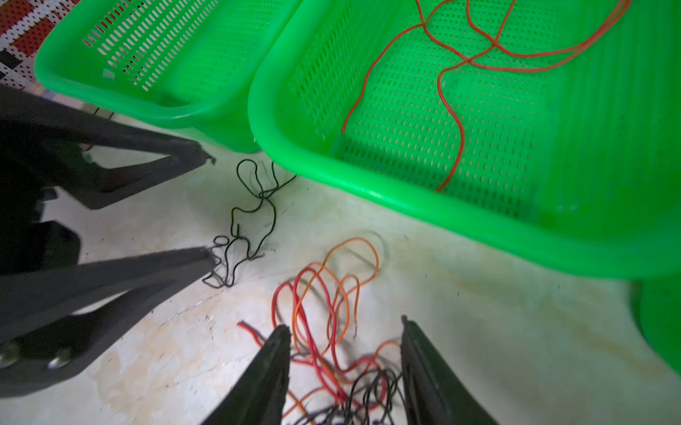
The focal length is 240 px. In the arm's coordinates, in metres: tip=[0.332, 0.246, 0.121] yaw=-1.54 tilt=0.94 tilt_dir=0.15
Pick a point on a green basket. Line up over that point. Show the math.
Green basket: at (161, 61)
Spot straight below the gripper: (364, 338)
Offset right in the picture ≈ -0.263 m
Offset up in the picture ≈ 0.322 m
Picture right, in the arm's axes = (cos(yaw), sin(yaw)) = (cos(-1.54), sin(-1.54)) = (0.031, -1.000)
Picture up, in the arm's axes = (-sin(yaw), cos(yaw)) = (1.000, 0.031)
Move = offset right × picture right + offset up × picture up = -0.263 × (0.031, -1.000) + 0.322 × (1.000, 0.031) = (0.314, 0.273) m
Goal = tip + move = (0.332, 0.246) + (0.314, 0.273) = (0.646, 0.519) m
Length of the move = √(0.314² + 0.273²) = 0.416 m
Lined up to begin with (within 0.02 m)? 0.416 ≥ 0.02, so no
